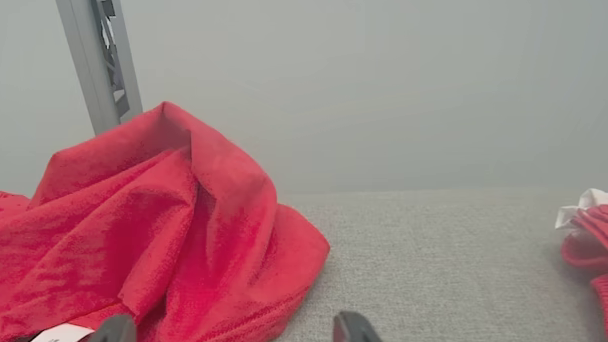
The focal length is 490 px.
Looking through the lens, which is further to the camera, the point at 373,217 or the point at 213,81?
the point at 213,81

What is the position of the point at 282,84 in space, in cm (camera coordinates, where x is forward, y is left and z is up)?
(66.1, 2.9, 10.5)

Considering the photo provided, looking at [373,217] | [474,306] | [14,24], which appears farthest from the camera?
[14,24]

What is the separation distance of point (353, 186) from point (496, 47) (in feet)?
0.75

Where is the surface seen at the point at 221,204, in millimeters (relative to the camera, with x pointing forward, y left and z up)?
(255, 42, -17)

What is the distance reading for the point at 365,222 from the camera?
1.187ft

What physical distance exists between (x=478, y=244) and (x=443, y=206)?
0.217ft

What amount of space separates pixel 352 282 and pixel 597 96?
1.664ft

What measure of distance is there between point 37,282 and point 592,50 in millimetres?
636

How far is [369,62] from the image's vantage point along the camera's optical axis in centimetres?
64.9

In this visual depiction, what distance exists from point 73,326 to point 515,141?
60.1 cm

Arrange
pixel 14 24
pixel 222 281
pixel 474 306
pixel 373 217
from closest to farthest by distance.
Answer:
pixel 222 281 < pixel 474 306 < pixel 373 217 < pixel 14 24

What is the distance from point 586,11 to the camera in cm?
62.3

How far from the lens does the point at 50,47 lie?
2.072 feet

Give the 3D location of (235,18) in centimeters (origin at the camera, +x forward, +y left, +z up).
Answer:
(63.2, 8.3, 17.7)

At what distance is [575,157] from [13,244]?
2.179 ft

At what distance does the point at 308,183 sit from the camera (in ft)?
2.35

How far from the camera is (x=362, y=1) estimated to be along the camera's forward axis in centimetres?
62.4

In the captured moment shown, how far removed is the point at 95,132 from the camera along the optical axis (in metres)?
0.68

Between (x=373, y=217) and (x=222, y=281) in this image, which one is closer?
(x=222, y=281)

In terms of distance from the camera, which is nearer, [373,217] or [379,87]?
[373,217]

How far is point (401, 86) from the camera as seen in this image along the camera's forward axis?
65.9 centimetres

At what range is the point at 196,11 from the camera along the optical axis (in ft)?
2.07
